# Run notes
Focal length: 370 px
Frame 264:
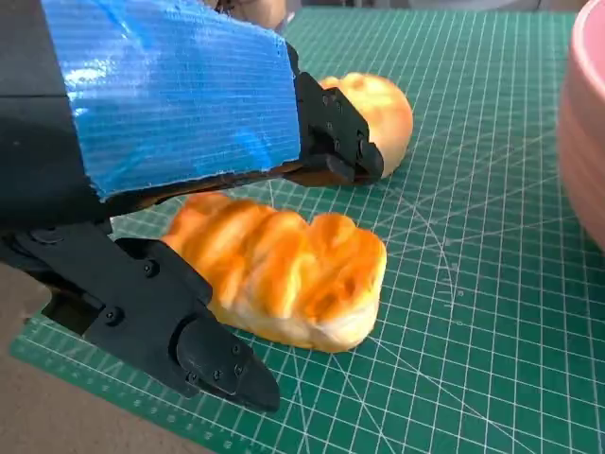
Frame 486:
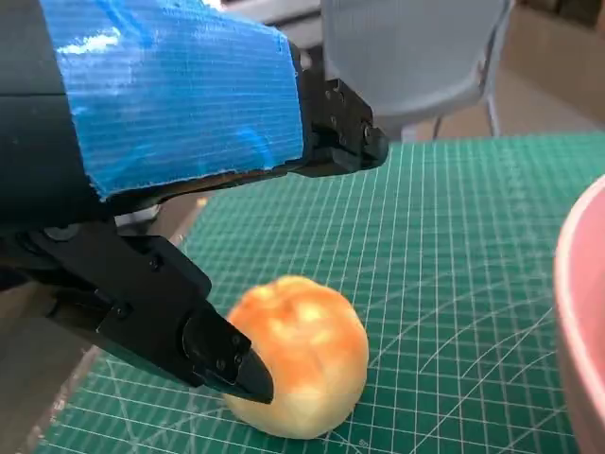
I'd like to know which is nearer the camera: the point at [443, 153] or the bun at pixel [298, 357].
the bun at pixel [298, 357]
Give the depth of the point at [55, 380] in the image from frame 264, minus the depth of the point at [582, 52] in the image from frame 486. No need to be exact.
-182 cm
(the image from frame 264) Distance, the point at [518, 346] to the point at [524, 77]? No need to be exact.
approximately 23 cm
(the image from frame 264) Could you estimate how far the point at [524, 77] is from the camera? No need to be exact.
approximately 29 cm
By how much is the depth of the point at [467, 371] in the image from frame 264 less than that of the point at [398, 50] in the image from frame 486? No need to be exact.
75 cm
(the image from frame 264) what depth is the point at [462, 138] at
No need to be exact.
approximately 26 cm
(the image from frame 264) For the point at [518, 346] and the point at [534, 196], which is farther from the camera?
the point at [534, 196]
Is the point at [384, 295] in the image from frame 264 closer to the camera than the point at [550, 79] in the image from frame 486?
yes
